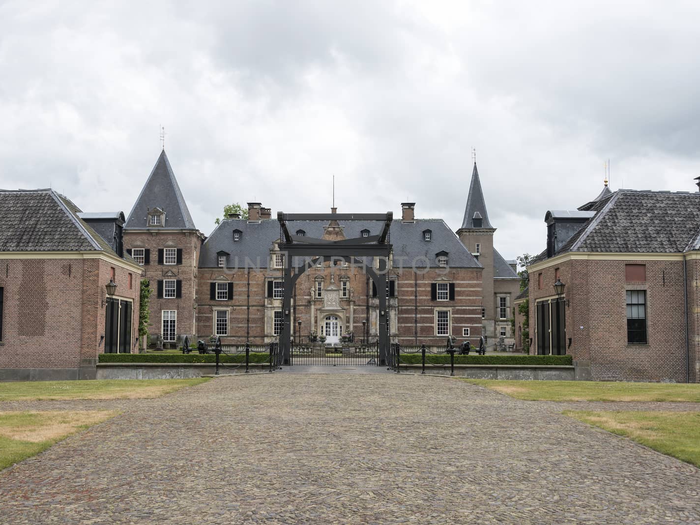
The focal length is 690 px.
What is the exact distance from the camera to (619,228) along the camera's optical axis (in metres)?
25.0

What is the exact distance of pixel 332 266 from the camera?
5055cm

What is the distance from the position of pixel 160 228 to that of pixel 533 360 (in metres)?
31.0

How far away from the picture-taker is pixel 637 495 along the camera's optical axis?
6998 mm

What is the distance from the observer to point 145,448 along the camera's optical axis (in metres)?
9.09

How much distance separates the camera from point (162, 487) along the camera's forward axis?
279 inches

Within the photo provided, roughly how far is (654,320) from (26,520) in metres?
22.8

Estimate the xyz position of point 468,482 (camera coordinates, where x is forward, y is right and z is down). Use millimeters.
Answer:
(7375, 1269, 2353)

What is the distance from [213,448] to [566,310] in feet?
61.3

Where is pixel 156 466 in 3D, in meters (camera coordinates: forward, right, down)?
(8.04, -2.28, 2.40)

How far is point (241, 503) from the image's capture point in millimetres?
6497

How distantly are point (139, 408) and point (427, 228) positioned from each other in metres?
40.6

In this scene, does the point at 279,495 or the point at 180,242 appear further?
the point at 180,242

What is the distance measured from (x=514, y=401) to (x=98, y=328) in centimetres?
1497

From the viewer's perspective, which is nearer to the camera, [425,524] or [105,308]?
[425,524]

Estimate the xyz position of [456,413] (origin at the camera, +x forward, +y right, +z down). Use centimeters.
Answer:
(1248, 192, 273)

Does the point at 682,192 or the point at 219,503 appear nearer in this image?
the point at 219,503

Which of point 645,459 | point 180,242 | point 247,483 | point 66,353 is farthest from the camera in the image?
point 180,242

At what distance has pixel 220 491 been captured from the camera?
6909mm

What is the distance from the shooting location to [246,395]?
15092 mm

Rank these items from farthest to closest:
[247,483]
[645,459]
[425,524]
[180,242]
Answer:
[180,242]
[645,459]
[247,483]
[425,524]

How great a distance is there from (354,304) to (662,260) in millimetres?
28083

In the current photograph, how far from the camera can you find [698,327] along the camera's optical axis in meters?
24.0
